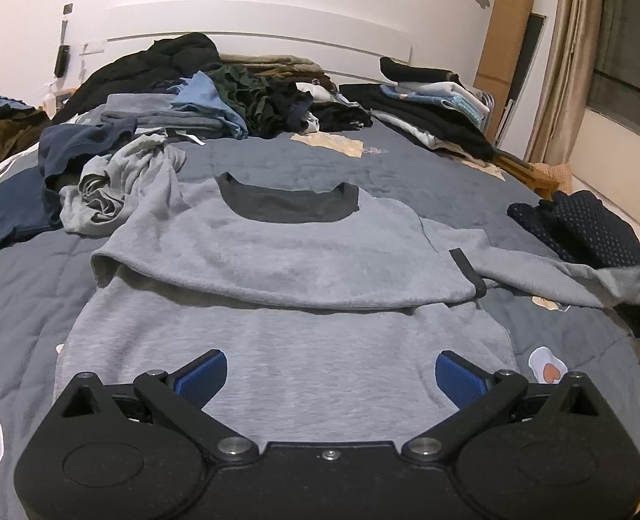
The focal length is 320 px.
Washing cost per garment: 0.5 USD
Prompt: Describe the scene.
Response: A grey long-sleeved top with a dark neckband lies partly folded over on a grey quilted bed. Heaps and stacks of other clothes sit around it, near a white headboard, with a curtain at the right. A black gripper with blue pads reaches in from the bottom.

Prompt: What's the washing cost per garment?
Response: Washing costs 0.5 USD per garment.

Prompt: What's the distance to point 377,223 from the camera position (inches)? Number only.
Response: 18.2

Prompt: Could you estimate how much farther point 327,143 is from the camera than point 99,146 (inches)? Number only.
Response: 17.5

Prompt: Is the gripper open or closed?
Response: It is open.

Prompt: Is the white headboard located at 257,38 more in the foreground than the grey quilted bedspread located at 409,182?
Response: Nope.

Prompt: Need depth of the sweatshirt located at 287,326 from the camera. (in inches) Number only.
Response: 11.1

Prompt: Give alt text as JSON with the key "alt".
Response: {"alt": "A grey long-sleeved top with a dark collar lies partly folded on a bed, with piles of clothes behind it and a black gripper in front."}

